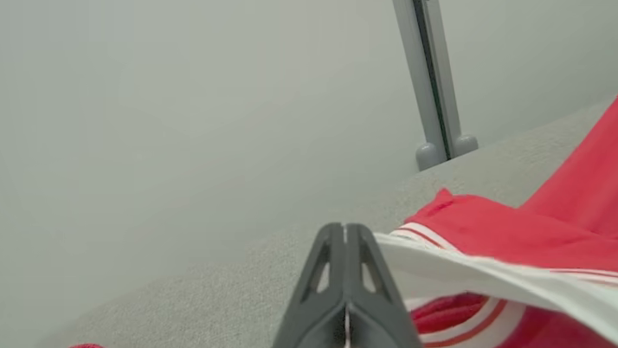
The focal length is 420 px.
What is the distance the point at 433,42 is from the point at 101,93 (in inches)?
19.27

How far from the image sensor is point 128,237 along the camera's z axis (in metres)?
0.74

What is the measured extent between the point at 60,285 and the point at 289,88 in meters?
0.53

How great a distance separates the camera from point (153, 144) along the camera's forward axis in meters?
0.68

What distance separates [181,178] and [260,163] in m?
0.13

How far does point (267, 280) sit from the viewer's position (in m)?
0.35

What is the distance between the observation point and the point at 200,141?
68.2 centimetres

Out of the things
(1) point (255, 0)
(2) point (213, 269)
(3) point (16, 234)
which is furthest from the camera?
(3) point (16, 234)

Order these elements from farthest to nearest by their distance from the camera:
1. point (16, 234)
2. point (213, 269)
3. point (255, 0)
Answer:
point (16, 234)
point (255, 0)
point (213, 269)

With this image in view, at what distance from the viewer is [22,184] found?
68.3 cm

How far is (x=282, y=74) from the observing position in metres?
0.65

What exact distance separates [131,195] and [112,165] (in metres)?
0.06

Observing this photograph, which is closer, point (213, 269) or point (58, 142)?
point (213, 269)

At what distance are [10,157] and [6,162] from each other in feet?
0.03

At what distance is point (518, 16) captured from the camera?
62.9 cm

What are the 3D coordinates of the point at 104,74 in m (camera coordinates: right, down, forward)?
(-0.284, -0.137, 0.628)

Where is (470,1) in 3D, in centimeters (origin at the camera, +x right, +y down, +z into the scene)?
(23.7, -25.5, 61.7)

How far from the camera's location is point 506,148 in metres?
0.40

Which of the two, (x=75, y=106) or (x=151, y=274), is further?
(x=151, y=274)

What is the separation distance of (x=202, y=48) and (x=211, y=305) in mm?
400

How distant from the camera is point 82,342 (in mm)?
392

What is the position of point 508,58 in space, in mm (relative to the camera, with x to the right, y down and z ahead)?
(317, -185, 656)

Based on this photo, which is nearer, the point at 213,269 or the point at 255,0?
the point at 213,269
